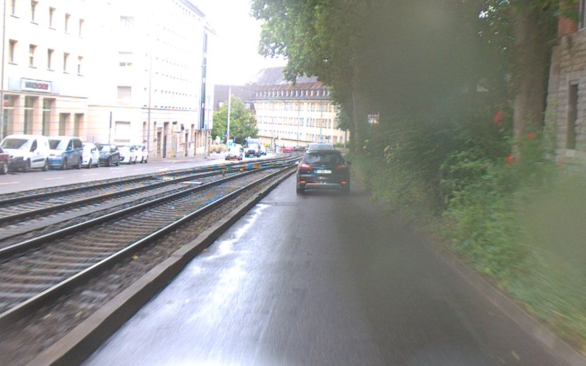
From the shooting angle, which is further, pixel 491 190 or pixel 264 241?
pixel 264 241

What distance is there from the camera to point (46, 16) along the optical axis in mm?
62768

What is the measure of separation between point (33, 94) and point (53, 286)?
171 feet

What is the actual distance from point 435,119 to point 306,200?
27.6 ft

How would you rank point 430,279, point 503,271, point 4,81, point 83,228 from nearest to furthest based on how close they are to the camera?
point 503,271, point 430,279, point 83,228, point 4,81

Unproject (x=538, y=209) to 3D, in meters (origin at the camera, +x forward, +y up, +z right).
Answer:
(10.47, -0.29, 2.82)

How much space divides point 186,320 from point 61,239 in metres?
7.22

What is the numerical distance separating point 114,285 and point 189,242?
3.83 meters

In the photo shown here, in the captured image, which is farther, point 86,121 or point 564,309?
point 86,121

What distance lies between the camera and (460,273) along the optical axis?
1157 centimetres

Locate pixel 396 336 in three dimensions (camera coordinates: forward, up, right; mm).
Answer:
(7665, -1212, 860)

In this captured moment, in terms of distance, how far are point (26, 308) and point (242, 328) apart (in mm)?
2017

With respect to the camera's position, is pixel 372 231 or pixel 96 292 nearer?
pixel 96 292

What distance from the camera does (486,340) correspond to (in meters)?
7.52

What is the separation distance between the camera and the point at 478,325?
26.9ft

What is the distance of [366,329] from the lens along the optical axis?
26.2 ft

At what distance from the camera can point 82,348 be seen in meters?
6.62

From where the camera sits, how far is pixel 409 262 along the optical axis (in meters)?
12.6

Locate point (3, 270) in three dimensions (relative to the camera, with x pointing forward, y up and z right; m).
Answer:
(11.81, -1.06, -3.66)

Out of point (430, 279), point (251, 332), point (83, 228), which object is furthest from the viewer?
point (83, 228)

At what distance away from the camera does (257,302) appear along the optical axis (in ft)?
31.0

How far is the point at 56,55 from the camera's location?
215 ft

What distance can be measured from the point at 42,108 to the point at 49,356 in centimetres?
5879
